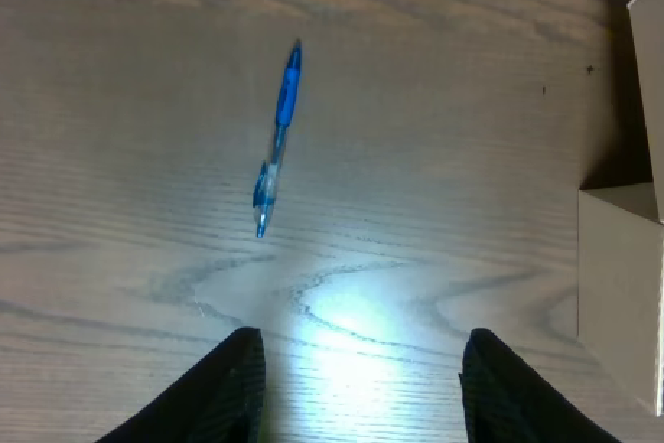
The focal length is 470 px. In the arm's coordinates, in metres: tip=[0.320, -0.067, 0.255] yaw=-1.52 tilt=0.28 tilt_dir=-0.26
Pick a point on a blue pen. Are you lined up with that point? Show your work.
Blue pen: at (267, 181)
Spot straight below the gripper: (327, 164)
Error right in the picture ~ -0.045 m
Error up in the picture ~ -0.012 m
Picture right, in the arm's axes = (cos(yaw), sin(yaw)) = (cos(-1.52), sin(-1.52)) = (0.051, -0.999)
Picture up, in the arm's axes = (-sin(yaw), cos(yaw)) = (0.999, 0.051)
Move = error right * picture right + error up * picture up = -0.045 * (0.051, -0.999) + (-0.012) * (0.999, 0.051) = (-0.014, 0.044) m
New position = tip + move = (0.320, -0.067) + (-0.014, 0.044) = (0.306, -0.023) m
Distance to move = sqrt((-0.014)**2 + 0.044**2) = 0.046 m
Lined up (within 0.02 m)? 0.046 >= 0.02, so no
